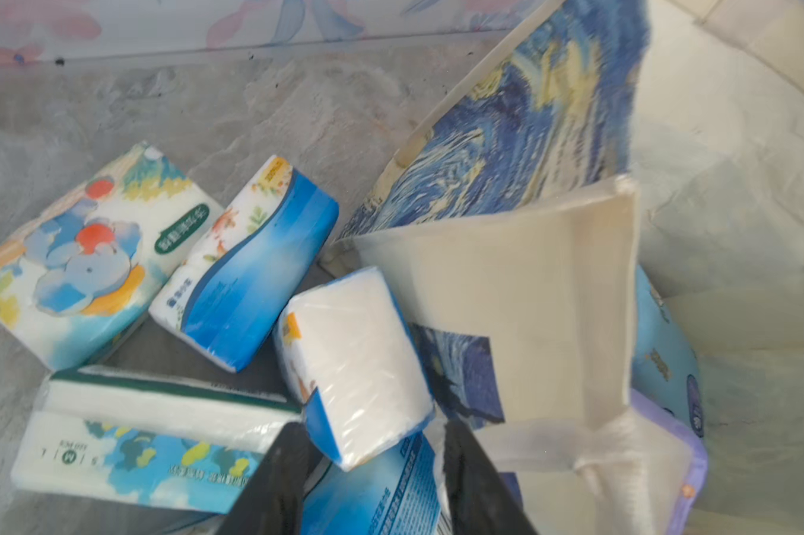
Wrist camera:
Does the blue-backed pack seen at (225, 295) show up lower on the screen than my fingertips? No.
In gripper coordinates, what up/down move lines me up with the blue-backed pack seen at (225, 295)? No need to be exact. The up/down move of the end effector in its own frame that lines it up with the blue-backed pack seen at (225, 295) is 0.07 m down.
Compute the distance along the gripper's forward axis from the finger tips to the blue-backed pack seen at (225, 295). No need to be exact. That'd be 0.14 m.
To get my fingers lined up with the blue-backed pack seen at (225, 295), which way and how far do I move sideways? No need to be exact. Roughly 0.10 m left for the blue-backed pack seen at (225, 295).
